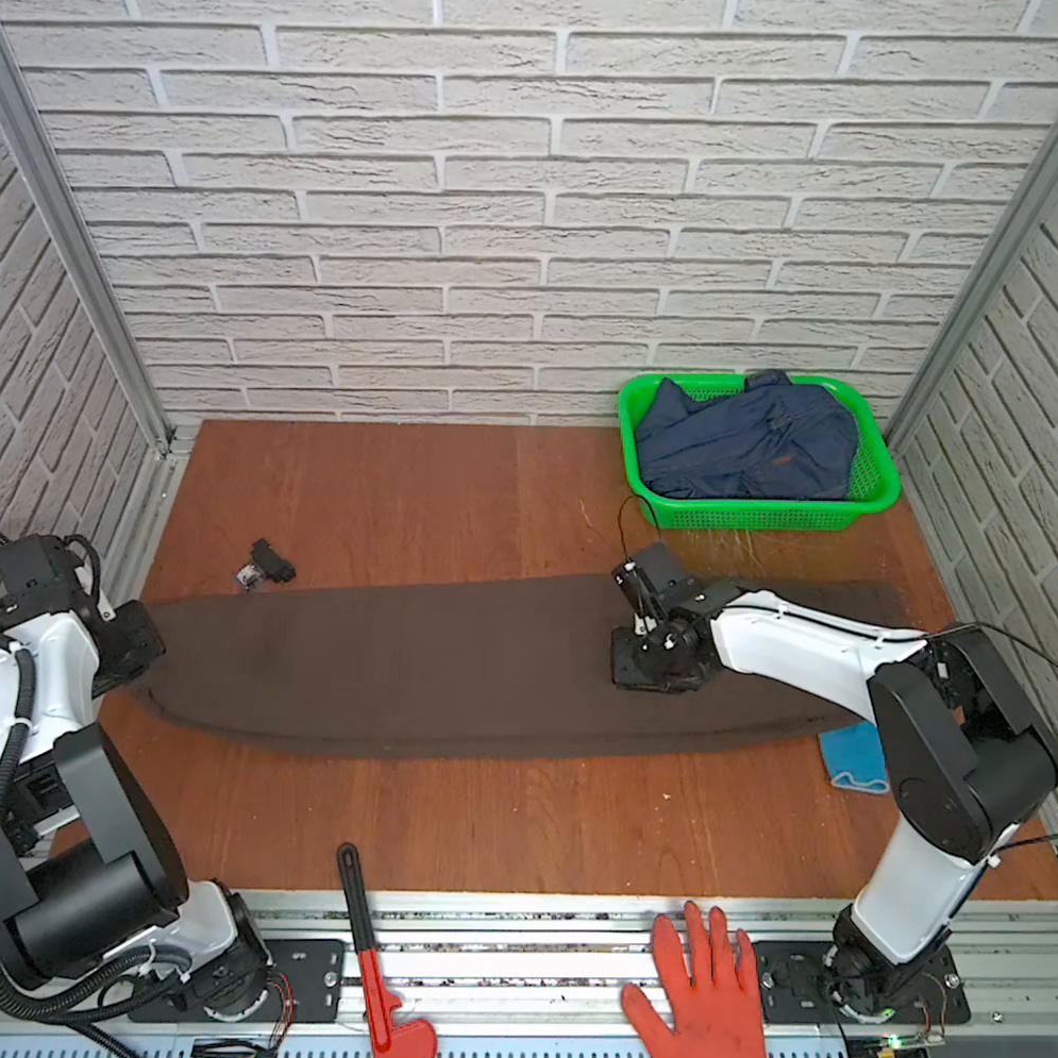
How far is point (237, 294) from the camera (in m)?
1.092
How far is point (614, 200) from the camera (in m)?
0.987
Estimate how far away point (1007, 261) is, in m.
1.009
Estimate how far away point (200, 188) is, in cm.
96.8
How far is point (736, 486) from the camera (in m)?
1.151
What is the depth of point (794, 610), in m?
0.635
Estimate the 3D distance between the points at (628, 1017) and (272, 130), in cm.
102.8
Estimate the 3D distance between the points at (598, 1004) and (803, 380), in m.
0.900
